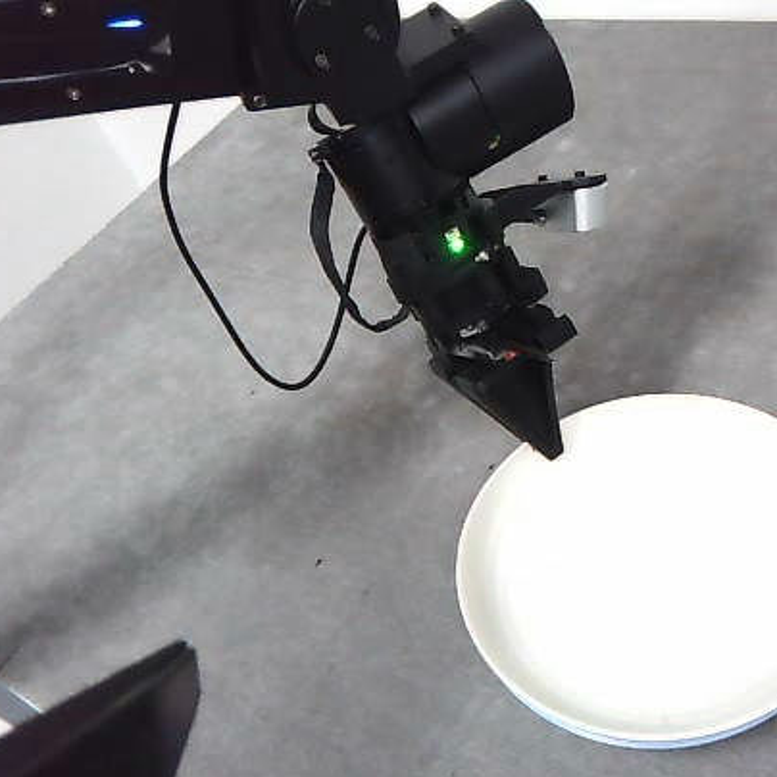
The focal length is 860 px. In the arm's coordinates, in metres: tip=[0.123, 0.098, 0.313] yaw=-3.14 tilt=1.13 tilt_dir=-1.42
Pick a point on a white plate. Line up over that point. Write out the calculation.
White plate: pixel (664, 577)
Where the gripper would land: below the image
Offset right in the image ≈ -0.006 m
Offset up in the image ≈ 0.202 m
Image right, in the arm's axes = (cos(yaw), sin(yaw)) = (cos(-3.14), sin(-3.14)) = (-1.000, -0.002)
Image up, in the arm's axes = (-sin(yaw), cos(yaw)) = (0.002, -1.000)
Move = offset right × image right + offset up × image up = -0.006 × (-1.000, -0.002) + 0.202 × (0.002, -1.000) = (0.006, -0.202) m
New position = tip + move = (0.123, 0.098) + (0.006, -0.202) = (0.129, -0.104) m
Distance to move = √(0.006² + (-0.202)²) = 0.202 m
Lined up already (within 0.02 m)? 0.202 ≥ 0.02, so no
